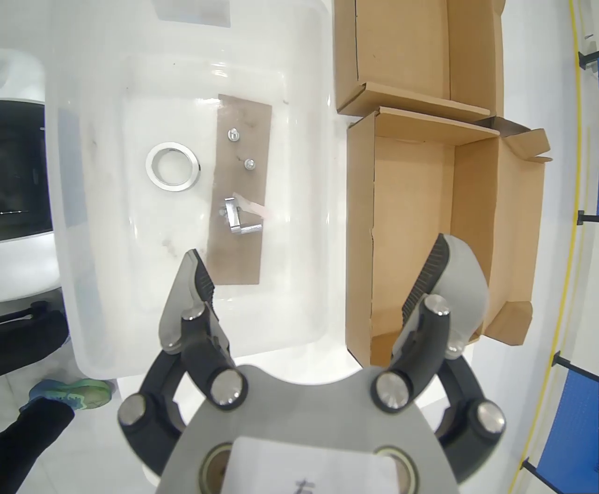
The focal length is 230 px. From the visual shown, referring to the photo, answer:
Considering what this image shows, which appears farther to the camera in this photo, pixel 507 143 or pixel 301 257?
pixel 507 143

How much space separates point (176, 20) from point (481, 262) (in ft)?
1.661

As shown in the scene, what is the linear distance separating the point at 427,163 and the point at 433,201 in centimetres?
6.1

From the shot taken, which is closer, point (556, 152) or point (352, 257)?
point (352, 257)

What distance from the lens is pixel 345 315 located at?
0.333 meters

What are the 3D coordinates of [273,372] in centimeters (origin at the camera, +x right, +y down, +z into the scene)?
(-4.9, 18.8, 30.5)

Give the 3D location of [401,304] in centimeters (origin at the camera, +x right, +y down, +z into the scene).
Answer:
(15.1, 11.0, 36.6)

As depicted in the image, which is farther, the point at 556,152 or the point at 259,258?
the point at 556,152

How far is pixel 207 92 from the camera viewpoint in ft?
0.769

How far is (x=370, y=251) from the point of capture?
0.843ft

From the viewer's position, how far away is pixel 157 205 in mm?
230

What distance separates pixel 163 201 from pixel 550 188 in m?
2.641

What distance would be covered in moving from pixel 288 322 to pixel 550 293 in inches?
112.18

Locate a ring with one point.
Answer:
[171, 166]

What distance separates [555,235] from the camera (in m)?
1.892

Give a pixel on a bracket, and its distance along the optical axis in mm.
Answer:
(233,215), 242 mm

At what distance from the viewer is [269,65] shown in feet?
0.833

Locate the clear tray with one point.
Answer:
[85, 280]

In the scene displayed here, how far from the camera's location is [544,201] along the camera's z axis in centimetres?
174.3

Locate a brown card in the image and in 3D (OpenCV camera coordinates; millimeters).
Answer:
(238, 263), at (-84, 32, 269)

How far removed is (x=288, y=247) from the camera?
291mm
